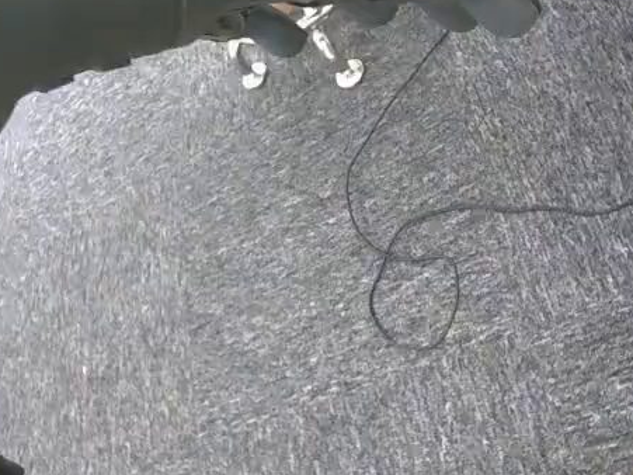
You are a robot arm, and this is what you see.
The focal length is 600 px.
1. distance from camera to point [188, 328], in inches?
34.6 in.
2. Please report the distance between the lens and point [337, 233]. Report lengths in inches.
31.2 in.
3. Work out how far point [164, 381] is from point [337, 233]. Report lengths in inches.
12.7 in.
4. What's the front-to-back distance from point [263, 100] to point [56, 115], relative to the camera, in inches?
12.5 in.
